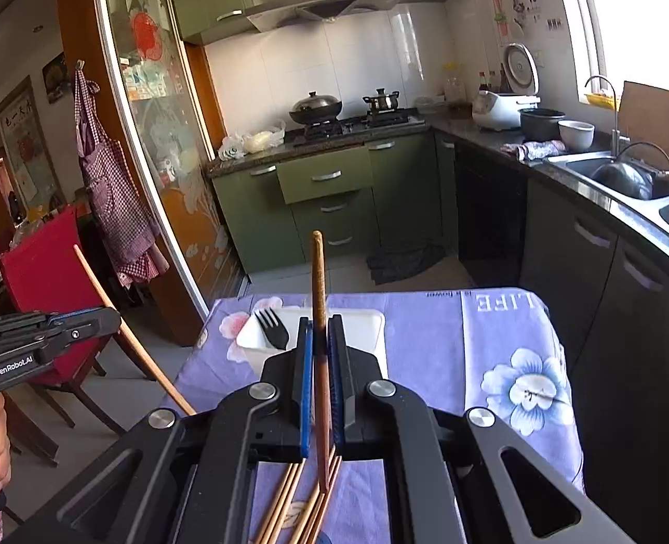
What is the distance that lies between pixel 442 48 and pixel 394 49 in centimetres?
36.2

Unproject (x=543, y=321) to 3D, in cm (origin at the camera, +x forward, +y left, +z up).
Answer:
(42.7, -33.3, -8.4)

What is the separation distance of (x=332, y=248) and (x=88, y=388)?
174.0 centimetres

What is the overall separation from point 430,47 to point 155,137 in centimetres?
185.4

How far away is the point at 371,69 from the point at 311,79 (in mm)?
409

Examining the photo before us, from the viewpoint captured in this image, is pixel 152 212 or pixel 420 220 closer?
pixel 152 212

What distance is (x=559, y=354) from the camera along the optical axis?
37.4 centimetres

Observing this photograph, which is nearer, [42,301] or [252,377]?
[252,377]

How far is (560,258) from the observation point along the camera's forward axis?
0.732 metres

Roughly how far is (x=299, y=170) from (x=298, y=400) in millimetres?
1568

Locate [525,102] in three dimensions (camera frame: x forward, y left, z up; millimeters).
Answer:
(1067, -851, 715)

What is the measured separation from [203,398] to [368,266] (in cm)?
159.7

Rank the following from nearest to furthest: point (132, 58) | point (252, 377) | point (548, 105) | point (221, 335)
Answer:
point (252, 377), point (221, 335), point (132, 58), point (548, 105)

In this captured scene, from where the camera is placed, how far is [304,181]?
1.571 m

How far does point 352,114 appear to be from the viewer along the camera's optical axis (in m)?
1.982

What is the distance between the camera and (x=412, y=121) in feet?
5.356

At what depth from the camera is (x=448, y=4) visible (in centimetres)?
150.8

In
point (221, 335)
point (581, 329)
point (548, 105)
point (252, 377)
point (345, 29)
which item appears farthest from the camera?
point (345, 29)

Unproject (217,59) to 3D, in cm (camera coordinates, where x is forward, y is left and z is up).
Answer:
(170.8, 77.4, 143.2)

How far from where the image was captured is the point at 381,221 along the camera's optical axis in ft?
5.977

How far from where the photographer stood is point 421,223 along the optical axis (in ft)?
6.045

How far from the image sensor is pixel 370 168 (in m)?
1.543

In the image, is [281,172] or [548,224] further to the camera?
[281,172]
